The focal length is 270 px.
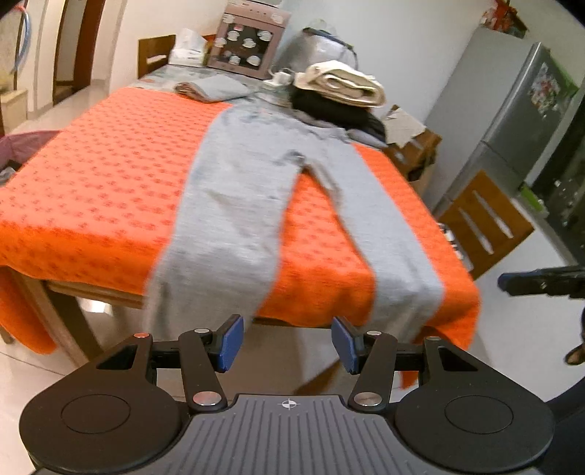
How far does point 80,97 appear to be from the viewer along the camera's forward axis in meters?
2.02

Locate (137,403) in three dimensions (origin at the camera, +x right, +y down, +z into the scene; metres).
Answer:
(-0.036, 0.036, 0.051)

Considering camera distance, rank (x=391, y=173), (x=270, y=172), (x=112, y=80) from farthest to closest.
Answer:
1. (x=112, y=80)
2. (x=391, y=173)
3. (x=270, y=172)

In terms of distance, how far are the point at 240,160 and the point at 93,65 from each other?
3734 mm

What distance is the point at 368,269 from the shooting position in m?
0.34

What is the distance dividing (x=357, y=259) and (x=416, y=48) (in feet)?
4.94

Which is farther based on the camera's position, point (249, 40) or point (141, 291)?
point (249, 40)

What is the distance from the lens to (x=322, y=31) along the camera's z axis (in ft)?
2.75

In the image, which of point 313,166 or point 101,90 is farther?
point 101,90

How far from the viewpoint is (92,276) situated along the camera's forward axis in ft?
0.78

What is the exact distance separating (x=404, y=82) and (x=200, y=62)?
1112 mm

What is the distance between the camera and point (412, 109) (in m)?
1.38

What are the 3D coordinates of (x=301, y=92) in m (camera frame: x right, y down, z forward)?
(0.036, -0.469, 0.695)

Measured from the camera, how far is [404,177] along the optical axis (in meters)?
1.10

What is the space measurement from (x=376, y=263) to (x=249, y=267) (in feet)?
0.56

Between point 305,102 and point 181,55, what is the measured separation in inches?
24.81

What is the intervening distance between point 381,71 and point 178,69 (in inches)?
41.38

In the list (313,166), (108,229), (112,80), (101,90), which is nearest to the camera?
(108,229)

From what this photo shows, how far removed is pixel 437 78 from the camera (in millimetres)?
1217

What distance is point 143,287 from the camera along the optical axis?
25.8 cm

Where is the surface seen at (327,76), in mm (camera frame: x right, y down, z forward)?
(99, -465, 604)

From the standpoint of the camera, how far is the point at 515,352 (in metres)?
1.15

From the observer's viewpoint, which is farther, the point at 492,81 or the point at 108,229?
the point at 492,81
